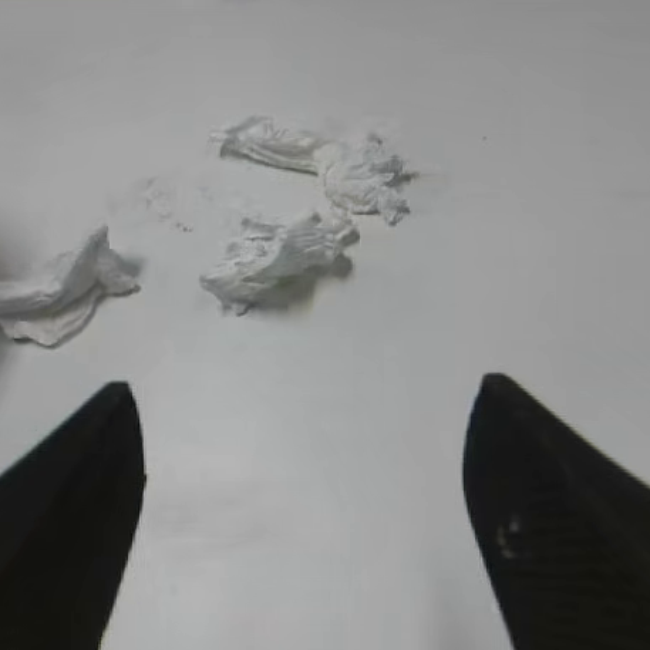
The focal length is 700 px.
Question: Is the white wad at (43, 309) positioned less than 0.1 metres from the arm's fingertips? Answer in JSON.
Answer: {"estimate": false}

